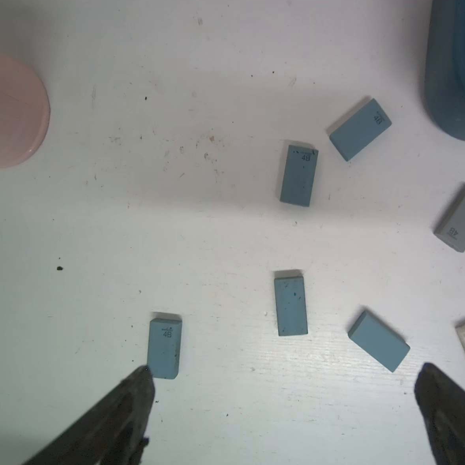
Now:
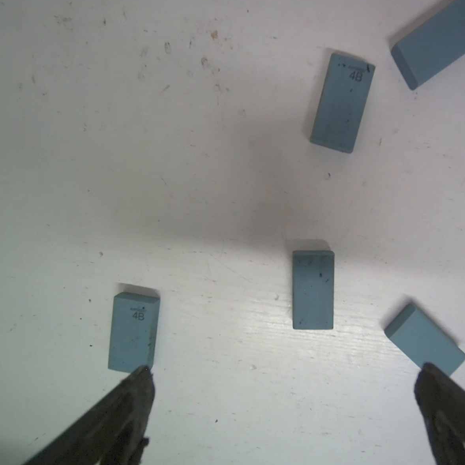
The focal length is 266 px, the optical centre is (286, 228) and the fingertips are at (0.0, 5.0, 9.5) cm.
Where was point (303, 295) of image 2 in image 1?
[283, 310]
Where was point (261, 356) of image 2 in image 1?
[258, 360]
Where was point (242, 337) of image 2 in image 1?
[242, 346]
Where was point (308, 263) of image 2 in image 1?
[285, 286]
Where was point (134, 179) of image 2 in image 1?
[161, 237]
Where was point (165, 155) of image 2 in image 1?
[182, 219]
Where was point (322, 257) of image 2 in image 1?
[295, 281]
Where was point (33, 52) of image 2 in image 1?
[95, 160]
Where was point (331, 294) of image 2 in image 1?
[304, 308]
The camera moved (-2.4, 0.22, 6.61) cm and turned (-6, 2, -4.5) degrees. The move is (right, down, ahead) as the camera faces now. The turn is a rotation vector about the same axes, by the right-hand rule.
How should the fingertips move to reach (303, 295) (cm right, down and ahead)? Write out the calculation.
Same point in image 1: (283, 310)
Lens distortion: small
Corrected for the turn = (283, 310) rotated by (6, -2, 4.5) degrees = (269, 280)
Disparity in x = 269 − 303 = -34 px
Pixels from centre = 269 − 286 = -17 px
Depth = (focal length × move right − pixels from centre × move ahead) / disparity = (266 × (-2.4) − (-17) × 6.61) / (-34) = (-638.4 − (-112.37)) / (-34) = -526.03 / (-34) = 15.5 cm
Right of the camera ≈ 1.0 cm
Down from the camera ≈ 3.7 cm
Offset = (right, down, depth) − fingertips = (1.0, 3.7, 15.5) − (0.0, 5.0, 9.5) = (1.0, -1.3, 6.0) cm
If I closed now, would that point be between the fingertips? no
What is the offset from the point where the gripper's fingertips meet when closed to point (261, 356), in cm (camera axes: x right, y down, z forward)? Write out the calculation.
Same point in image 1: (258, 360)
Lens distortion: small, but non-square pixels can throw off triangulation
Depth by eye ≈ 17.2 cm
Right of the camera ≈ -1.6 cm
Down from the camera ≈ 7.8 cm
Offset = (right, down, depth) − fingertips = (-1.6, 7.8, 17.2) − (0.0, 5.0, 9.5) = (-1.6, 2.8, 7.7) cm
If I closed now, would that point be between the fingertips? no
